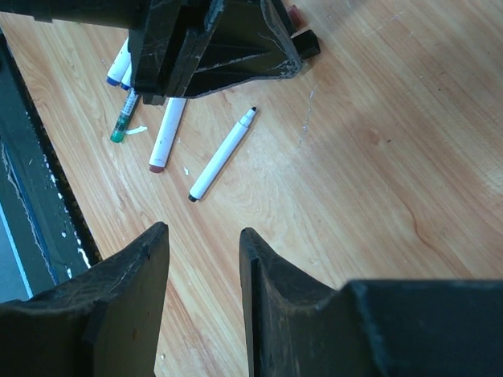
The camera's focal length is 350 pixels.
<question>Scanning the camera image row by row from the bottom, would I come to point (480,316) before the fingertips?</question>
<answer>Yes.</answer>
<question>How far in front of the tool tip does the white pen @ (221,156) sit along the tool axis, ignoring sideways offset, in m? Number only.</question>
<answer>0.098</answer>
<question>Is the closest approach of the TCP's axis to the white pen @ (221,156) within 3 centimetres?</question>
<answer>No.</answer>
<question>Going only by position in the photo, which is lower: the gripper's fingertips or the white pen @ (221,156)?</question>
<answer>The gripper's fingertips.</answer>
